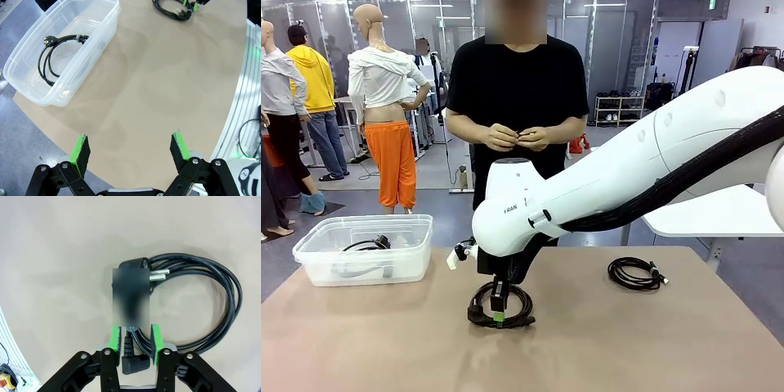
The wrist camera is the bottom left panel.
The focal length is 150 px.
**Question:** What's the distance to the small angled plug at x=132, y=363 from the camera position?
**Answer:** 172 millimeters.

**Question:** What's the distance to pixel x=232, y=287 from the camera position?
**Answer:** 154 millimeters.

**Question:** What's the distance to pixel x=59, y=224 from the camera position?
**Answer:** 152 millimeters.

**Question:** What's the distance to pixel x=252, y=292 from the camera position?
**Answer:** 163 millimeters.

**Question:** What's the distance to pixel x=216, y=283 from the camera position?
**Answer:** 164 millimeters.

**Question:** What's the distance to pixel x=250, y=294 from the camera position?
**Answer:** 164 millimeters.

